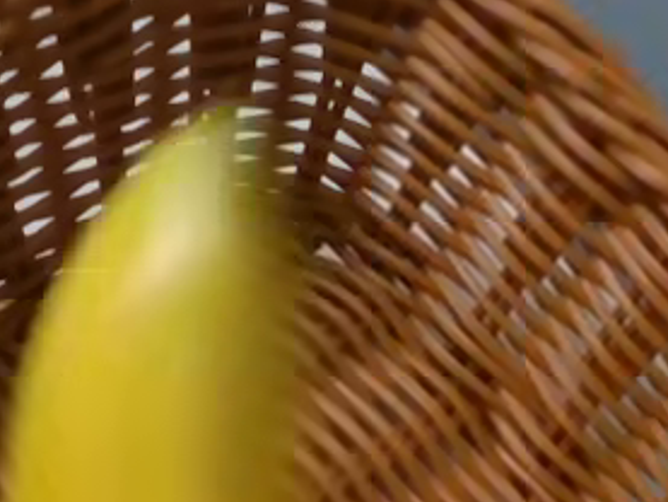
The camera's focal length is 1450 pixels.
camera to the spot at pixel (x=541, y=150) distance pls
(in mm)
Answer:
246mm.
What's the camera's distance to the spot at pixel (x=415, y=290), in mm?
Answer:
270mm.
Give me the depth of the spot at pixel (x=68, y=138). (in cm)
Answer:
24.1cm.
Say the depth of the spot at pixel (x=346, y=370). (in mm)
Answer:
260mm.
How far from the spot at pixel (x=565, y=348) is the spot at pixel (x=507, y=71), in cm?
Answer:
4.9cm.
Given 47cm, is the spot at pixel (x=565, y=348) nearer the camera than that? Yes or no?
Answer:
Yes.
